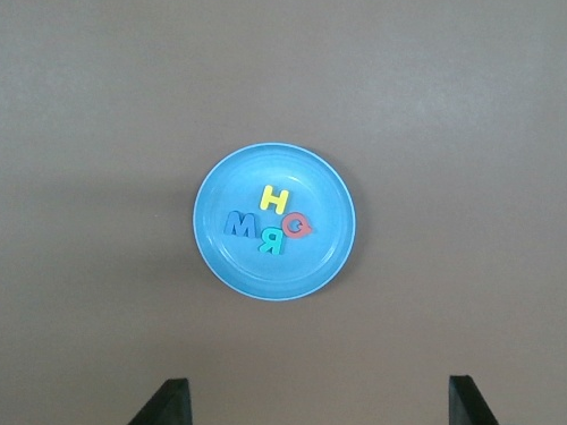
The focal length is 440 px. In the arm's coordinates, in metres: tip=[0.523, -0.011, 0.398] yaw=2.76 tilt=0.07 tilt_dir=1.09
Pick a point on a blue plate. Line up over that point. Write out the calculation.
Blue plate: at (274, 223)
Spot straight below the gripper: (339, 213)
Gap right in the picture: about -0.081 m
Gap up in the picture: about -0.012 m
Picture right, in the arm's axes = (cos(yaw), sin(yaw)) = (cos(2.76), sin(2.76)) = (-0.928, 0.372)
Picture up, in the arm's axes = (-sin(yaw), cos(yaw)) = (-0.372, -0.928)
Move = gap right * picture right + gap up * picture up = -0.081 * (-0.928, 0.372) + (-0.012) * (-0.372, -0.928) = (0.080, -0.019) m
Goal = tip + move = (0.523, -0.011) + (0.080, -0.019) = (0.603, -0.030) m
Distance to move = sqrt(0.080^2 + (-0.019)^2) = 0.082 m
Lined up to begin with (within 0.02 m)? 0.082 >= 0.02, so no
